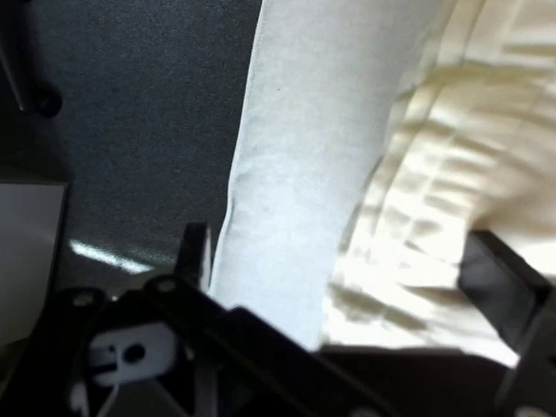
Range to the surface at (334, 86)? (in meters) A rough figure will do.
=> Approximately 0.39 m.
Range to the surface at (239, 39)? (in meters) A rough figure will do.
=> Approximately 1.08 m.
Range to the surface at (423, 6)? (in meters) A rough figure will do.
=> Approximately 0.37 m.
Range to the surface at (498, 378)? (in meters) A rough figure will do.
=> Approximately 0.09 m.
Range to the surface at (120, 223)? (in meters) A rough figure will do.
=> Approximately 1.21 m.
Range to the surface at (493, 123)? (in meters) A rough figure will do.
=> Approximately 0.16 m.
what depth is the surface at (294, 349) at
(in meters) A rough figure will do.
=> Approximately 0.09 m.
